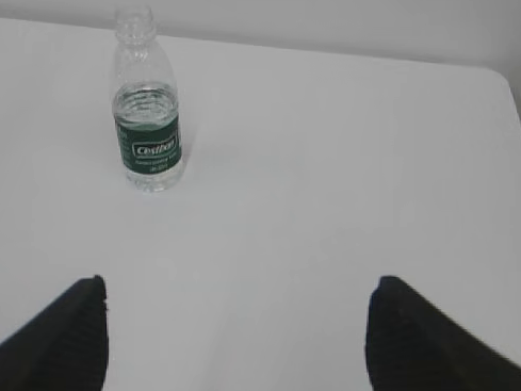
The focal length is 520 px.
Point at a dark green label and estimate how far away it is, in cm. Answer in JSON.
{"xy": [149, 152], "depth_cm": 47.6}
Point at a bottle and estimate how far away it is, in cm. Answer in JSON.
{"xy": [143, 78], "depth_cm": 43.7}
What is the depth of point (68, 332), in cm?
9.4
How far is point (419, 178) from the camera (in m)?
0.537
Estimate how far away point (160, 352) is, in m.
0.404
